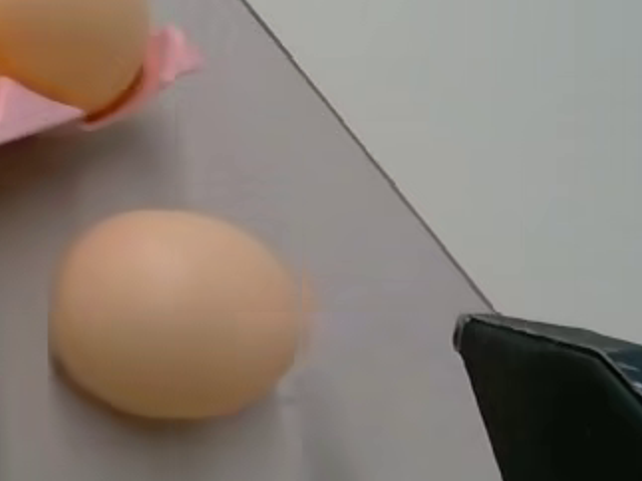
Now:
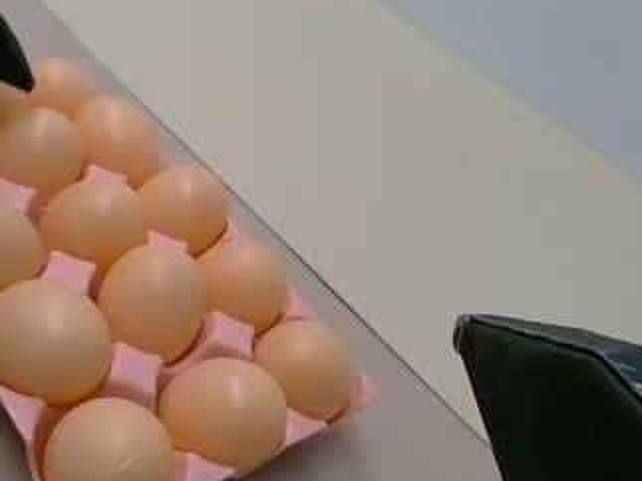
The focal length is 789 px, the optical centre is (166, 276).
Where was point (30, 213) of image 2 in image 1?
out of view
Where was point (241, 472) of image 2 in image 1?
out of view
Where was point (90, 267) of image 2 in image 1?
out of view
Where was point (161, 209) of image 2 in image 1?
out of view
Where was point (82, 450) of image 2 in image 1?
out of view
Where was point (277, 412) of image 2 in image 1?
out of view
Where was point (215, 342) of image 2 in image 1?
out of view
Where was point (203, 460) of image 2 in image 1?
out of view
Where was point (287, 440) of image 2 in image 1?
out of view
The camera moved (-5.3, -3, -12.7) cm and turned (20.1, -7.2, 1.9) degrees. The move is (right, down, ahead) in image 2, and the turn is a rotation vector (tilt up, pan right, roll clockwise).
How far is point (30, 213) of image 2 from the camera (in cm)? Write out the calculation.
In image 1: out of view, so can't triangulate
Depth by eye ~ 31.4 cm
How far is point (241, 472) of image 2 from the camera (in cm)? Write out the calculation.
In image 1: out of view, so can't triangulate
Depth by eye ~ 25.4 cm
